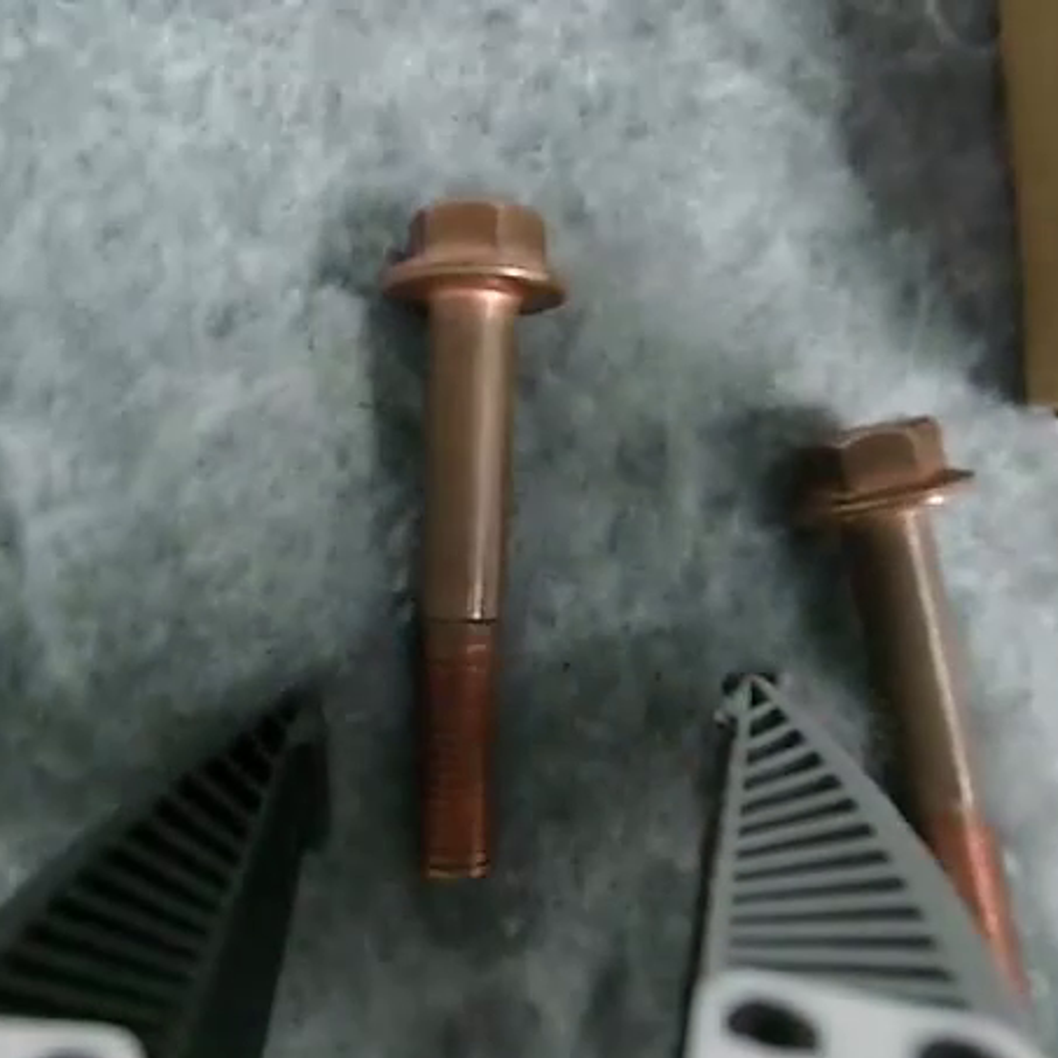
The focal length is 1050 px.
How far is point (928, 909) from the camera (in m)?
0.090
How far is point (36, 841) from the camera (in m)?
0.123
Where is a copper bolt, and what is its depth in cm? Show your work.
Position in the image: (465, 561)
Edge pixels: (474, 202), (474, 876)
Size in the image = 876 - 202 = 674 px
Real size ≈ 8.1 cm
Depth = focal length × real size / size in the image = 1050 × 8.1 / 674 = 12.6 cm
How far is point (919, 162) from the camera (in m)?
0.148
